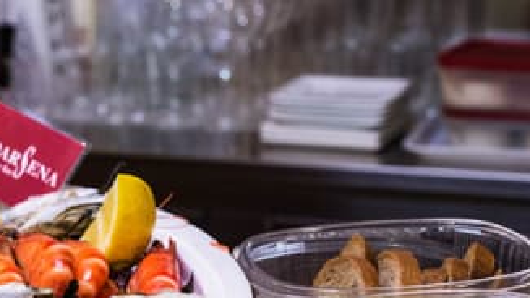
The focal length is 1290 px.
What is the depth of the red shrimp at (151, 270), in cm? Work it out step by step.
Edges: (127, 281), (181, 281)
Real span ≈ 4.5 cm
Span in pixels = 181 − 127 = 54 px
Distance = focal length × real span ÷ span in pixels = 1290 × 4.5 ÷ 54 = 107.5 cm
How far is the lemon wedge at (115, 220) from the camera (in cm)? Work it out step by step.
Edges: (147, 183), (106, 260)
Real span ≈ 7.6 cm
Span in pixels = √((147 − 106)² + (260 − 183)²) = 87 px
Distance = focal length × real span ÷ span in pixels = 1290 × 7.6 ÷ 87 = 112.7 cm
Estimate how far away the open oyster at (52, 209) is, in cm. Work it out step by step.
Edges: (3, 212), (95, 212)
Real span ≈ 8.7 cm
Span in pixels = 95 − 3 = 92 px
Distance = focal length × real span ÷ span in pixels = 1290 × 8.7 ÷ 92 = 122.0 cm
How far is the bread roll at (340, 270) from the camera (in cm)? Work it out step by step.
Edges: (313, 280), (377, 280)
Real span ≈ 5.7 cm
Span in pixels = 377 − 313 = 64 px
Distance = focal length × real span ÷ span in pixels = 1290 × 5.7 ÷ 64 = 114.9 cm
